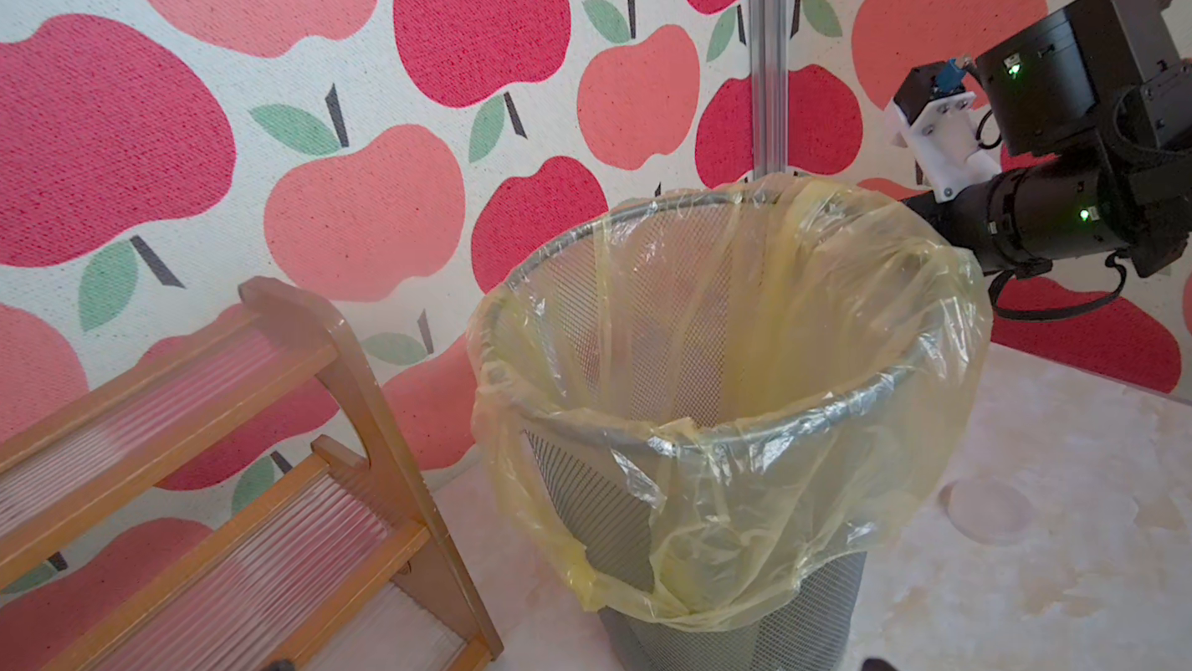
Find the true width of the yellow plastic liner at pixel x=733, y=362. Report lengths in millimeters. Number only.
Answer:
243
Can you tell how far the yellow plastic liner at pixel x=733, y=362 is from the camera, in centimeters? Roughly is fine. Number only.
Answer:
43
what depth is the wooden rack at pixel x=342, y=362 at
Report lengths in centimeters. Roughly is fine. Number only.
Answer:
29
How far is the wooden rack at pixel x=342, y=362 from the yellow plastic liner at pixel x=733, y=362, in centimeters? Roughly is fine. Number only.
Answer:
28
